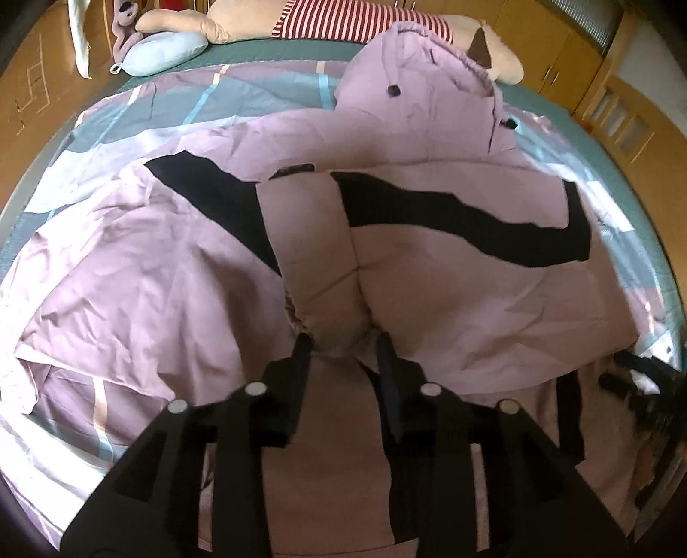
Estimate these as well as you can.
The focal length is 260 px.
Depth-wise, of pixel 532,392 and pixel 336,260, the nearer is pixel 336,260.
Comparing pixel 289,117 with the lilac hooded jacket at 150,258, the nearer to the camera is the lilac hooded jacket at 150,258.
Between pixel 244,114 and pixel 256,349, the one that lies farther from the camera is pixel 244,114.
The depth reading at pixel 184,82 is 14in.
